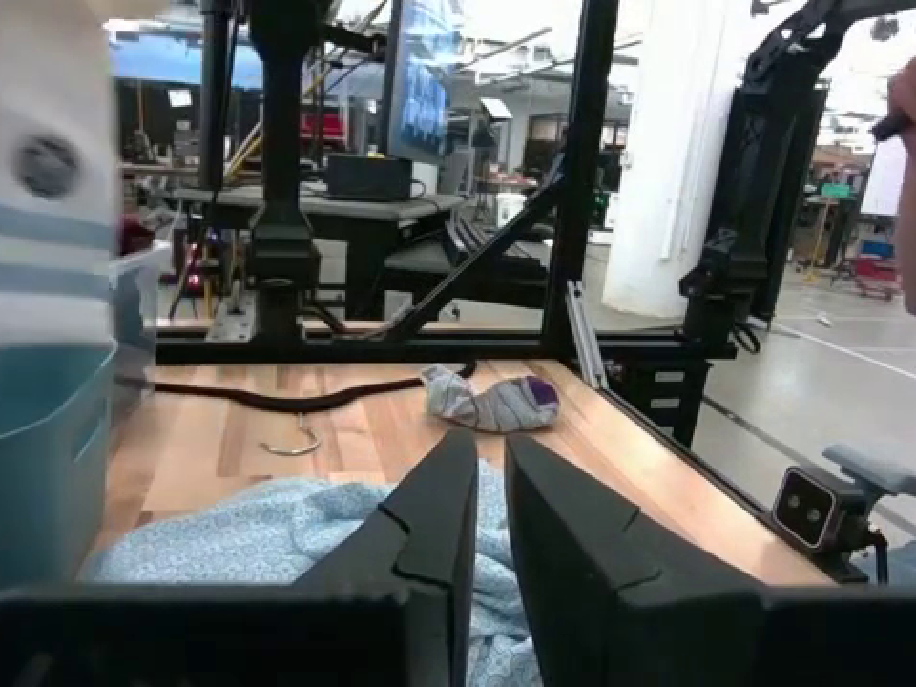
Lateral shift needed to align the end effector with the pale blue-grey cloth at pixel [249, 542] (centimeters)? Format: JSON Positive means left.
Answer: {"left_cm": 11}
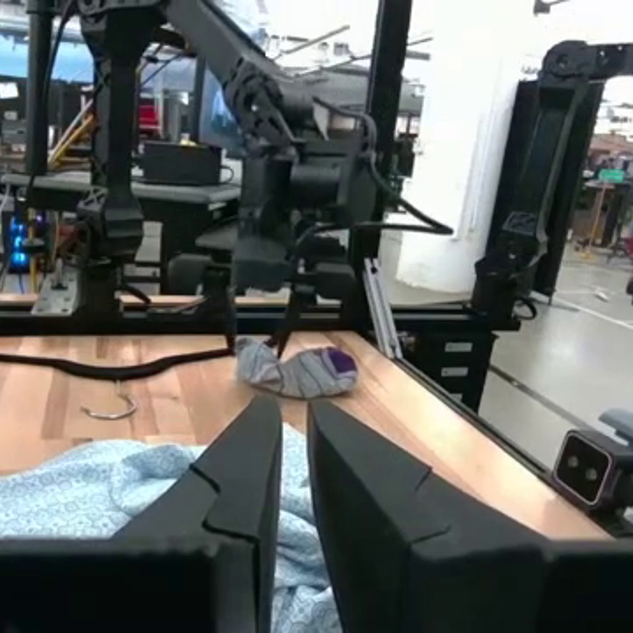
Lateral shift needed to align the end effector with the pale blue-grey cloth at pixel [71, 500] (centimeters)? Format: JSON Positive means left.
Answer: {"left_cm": 11}
